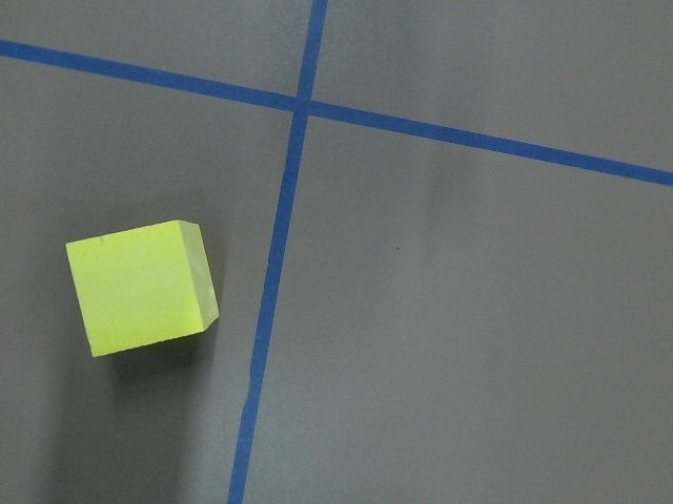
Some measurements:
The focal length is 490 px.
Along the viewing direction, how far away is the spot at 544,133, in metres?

About 0.344 m from the camera.

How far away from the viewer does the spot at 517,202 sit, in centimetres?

Approximately 34.3 cm.

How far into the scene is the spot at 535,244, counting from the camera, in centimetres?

Close to 34.5 cm.

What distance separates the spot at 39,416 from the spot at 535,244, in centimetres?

About 35.3 cm, straight-line.

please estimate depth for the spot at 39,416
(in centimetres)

The spot at 39,416 sits about 31.2 cm away.

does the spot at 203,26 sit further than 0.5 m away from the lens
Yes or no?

No.

